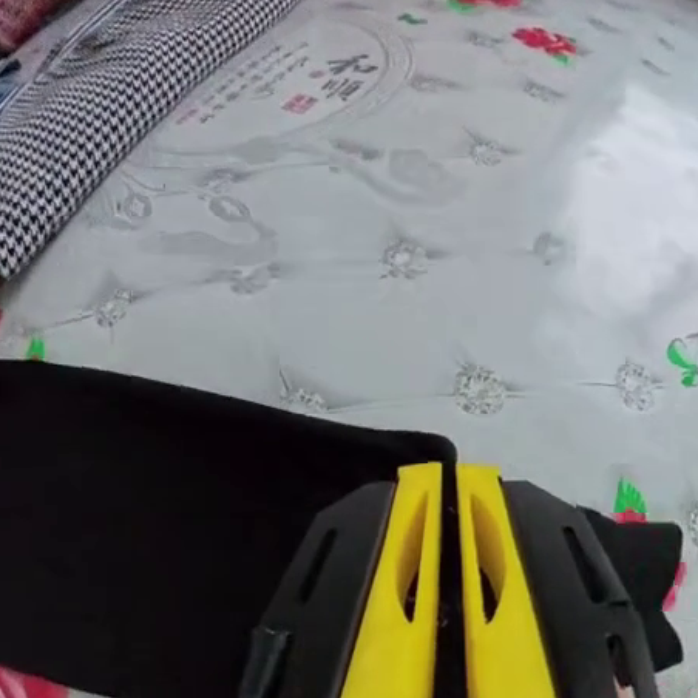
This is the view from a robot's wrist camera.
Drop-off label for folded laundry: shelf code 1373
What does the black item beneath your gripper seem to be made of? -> It seems to be made of soft fabric.
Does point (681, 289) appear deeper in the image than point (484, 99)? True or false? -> false
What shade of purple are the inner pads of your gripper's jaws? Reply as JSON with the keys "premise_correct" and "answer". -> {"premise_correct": false, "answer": "The inner pads of the jaws are yellow, not purple."}
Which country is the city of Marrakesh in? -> Marrakesh is in Morocco.
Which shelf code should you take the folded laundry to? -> The folded laundry should go to shelf code 1373.
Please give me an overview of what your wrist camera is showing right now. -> My gripper is over a piece of black cloth lying on a pale, shiny covering decorated with flowers and some Chinese characters. A black-and-white houndstooth cloth lies in the upper left corner. Light reflects brightly off the covering on the right side.
